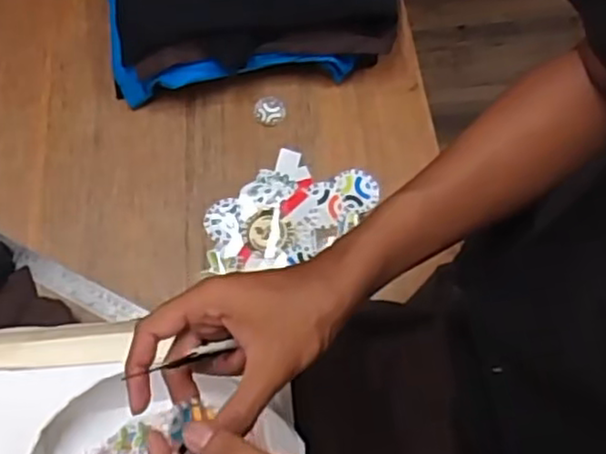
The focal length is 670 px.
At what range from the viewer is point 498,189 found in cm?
45.6

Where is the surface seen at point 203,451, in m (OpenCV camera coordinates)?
(-0.056, 0.121, 0.395)

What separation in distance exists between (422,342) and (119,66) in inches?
18.55

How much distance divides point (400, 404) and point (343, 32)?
1.333 feet

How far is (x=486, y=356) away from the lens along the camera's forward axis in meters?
0.529

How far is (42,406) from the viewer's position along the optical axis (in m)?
0.556

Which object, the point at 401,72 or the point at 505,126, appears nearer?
the point at 505,126

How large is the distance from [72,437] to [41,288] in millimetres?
256

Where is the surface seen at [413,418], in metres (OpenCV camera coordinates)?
(0.109, 0.183, 0.712)

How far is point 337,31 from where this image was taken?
0.763 metres

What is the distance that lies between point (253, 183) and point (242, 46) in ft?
0.533

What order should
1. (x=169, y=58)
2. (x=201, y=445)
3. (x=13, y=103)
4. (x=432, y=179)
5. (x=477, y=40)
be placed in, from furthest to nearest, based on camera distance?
(x=477, y=40) > (x=13, y=103) > (x=169, y=58) > (x=432, y=179) > (x=201, y=445)

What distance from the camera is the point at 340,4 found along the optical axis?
29.58 inches

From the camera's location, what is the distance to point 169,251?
2.518 ft

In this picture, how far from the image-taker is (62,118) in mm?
813

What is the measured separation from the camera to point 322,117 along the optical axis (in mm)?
818

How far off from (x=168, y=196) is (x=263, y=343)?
0.412 m

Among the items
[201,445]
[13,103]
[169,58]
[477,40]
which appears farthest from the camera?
[477,40]

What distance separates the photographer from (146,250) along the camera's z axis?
766mm

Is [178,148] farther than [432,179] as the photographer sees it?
Yes

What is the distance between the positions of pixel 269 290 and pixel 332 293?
39 millimetres

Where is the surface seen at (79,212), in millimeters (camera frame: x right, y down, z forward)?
(-260, -18, 778)

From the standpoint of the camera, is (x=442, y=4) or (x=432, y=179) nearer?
(x=432, y=179)
